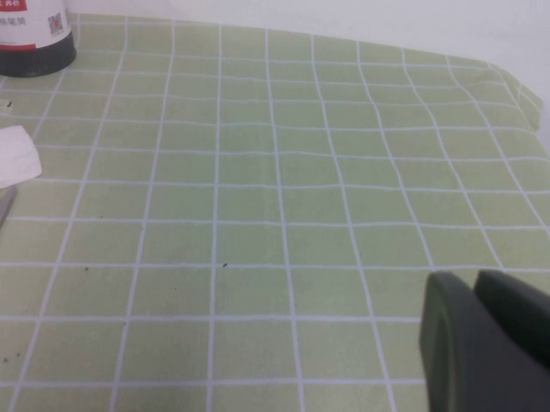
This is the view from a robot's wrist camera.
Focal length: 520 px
Q: Roughly how far is the spot at pixel column 137, row 206 from the spot at pixel column 489, row 90 in the actual scene (cm)? Round it. Spell it out.
A: thirty-one centimetres
Q: How far off is the spot at pixel column 171, row 322 from the spot at pixel column 304, row 22 (cm)? Round it. Spell it out.
A: thirty-two centimetres
Q: Would you say the spot at pixel column 105, row 21 lies more than 18 centimetres from where the camera is? True or false?
A: true
Q: So how far away from us is the spot at pixel column 171, row 322 in this picture (cm)? Round it. Spell it out.
A: twenty-four centimetres
Q: The spot at pixel column 489, row 90 is it farther from camera than the spot at pixel column 401, row 195? True or false?
A: true
